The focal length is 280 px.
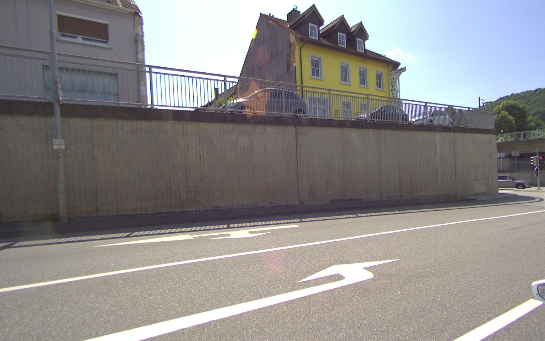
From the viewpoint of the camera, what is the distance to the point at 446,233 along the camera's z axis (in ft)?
22.6

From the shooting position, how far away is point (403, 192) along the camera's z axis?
1506 centimetres

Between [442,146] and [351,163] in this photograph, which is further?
[442,146]

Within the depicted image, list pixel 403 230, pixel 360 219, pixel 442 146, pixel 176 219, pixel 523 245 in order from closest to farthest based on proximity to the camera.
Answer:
pixel 523 245 < pixel 403 230 < pixel 176 219 < pixel 360 219 < pixel 442 146

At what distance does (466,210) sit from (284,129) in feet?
26.0

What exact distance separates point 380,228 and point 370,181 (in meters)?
6.53

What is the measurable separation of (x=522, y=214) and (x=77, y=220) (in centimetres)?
1460

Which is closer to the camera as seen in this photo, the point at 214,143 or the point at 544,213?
the point at 214,143

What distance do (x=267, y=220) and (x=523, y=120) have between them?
88.4 meters

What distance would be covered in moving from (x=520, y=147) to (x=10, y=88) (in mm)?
56952

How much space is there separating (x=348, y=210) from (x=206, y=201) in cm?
531

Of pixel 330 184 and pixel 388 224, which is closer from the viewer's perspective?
pixel 388 224

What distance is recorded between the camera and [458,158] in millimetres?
17990

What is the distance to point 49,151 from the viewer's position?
7.34m

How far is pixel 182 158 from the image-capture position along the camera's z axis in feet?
29.7

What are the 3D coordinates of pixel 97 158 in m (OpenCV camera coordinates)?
(-4.97, -0.36, 7.86)

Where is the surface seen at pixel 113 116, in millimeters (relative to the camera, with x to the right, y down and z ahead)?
(-4668, -1545, 8091)

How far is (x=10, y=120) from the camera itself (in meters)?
6.96

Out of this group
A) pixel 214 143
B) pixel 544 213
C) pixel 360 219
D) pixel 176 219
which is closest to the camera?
pixel 176 219

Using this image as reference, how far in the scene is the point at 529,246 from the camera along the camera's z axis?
18.9 ft

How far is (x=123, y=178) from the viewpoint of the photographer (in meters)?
8.21

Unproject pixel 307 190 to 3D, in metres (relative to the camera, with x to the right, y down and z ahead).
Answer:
(1.36, 0.73, 11.66)

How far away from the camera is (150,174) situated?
28.1 ft
